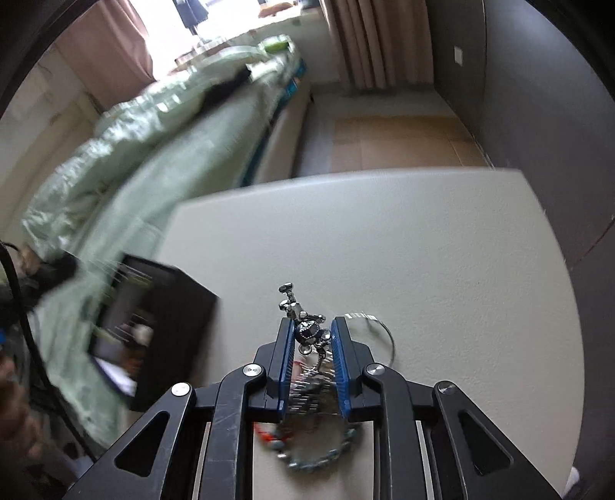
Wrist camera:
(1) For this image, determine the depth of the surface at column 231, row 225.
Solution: 9.5 inches
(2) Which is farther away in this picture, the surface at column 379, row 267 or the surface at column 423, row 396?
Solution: The surface at column 379, row 267
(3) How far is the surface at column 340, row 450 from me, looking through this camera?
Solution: 4.6 inches
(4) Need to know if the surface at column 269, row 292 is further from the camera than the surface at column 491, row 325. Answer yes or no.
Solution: Yes
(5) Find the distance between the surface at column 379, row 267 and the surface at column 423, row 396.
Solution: 4.7 inches
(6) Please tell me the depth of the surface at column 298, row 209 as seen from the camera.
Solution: 8.9 inches
